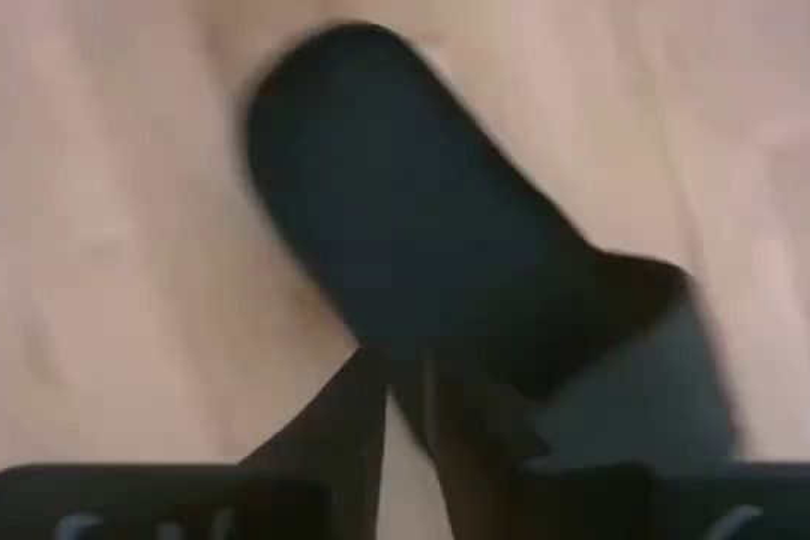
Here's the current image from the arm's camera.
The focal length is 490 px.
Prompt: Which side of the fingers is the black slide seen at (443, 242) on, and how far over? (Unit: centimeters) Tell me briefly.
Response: 1.8 centimeters to the right, roughly.

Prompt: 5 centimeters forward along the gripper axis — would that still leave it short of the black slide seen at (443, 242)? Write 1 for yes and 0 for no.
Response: 1

